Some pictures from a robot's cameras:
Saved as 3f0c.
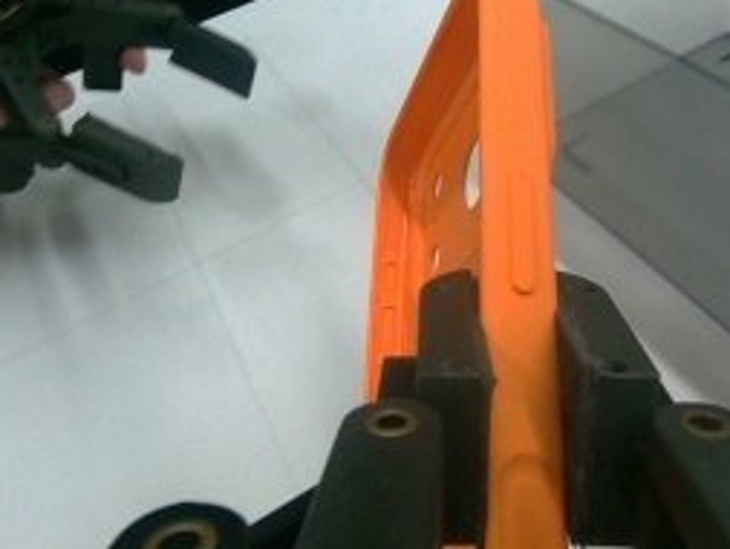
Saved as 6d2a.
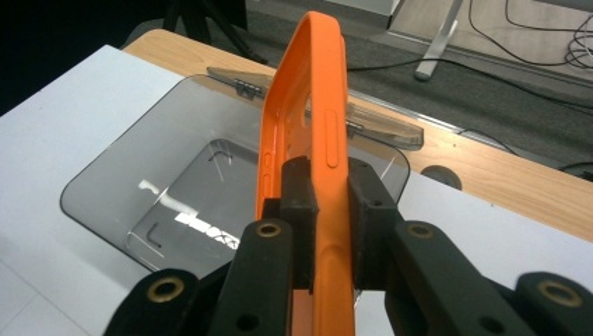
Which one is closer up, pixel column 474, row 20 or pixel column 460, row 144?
Pixel column 460, row 144
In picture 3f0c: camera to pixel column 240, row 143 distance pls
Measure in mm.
378 mm
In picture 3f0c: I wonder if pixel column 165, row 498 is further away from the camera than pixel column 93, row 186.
No
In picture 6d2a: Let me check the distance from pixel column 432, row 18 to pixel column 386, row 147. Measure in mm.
1745 mm
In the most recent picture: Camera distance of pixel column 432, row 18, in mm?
1654 mm
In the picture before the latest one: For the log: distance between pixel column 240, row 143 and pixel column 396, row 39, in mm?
125 mm
